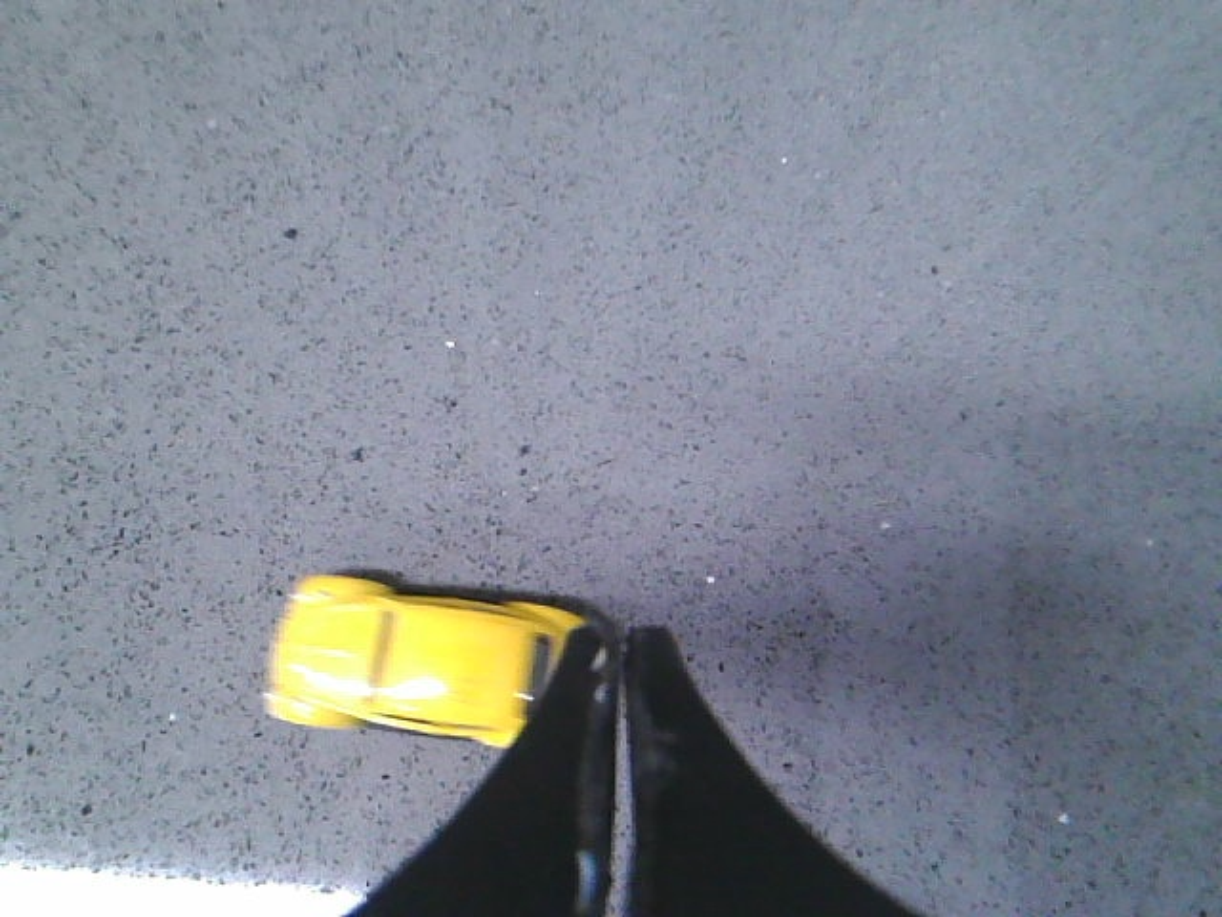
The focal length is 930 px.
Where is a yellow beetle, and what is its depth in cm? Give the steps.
Pixel: (363, 654)
Opposite edges: (413, 730), (432, 596)
Size in the image = √((432 − 413)² + (730 − 596)²) = 135 px
Actual size ≈ 4.1 cm
Distance = focal length × actual size ÷ size in the image = 930 × 4.1 ÷ 135 = 28.2 cm
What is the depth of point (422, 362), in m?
0.36
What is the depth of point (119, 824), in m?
0.30
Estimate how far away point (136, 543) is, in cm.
32.8
